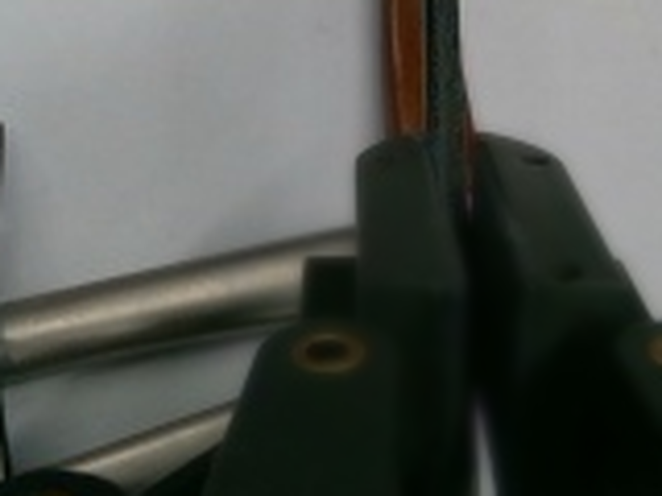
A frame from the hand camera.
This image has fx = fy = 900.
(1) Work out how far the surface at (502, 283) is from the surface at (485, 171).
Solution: 18 mm
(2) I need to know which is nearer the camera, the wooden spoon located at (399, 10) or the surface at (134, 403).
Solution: The surface at (134, 403)
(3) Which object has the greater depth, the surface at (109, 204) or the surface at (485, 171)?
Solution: The surface at (109, 204)
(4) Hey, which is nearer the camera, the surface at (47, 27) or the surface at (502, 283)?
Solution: The surface at (502, 283)
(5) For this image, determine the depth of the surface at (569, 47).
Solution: 179 mm
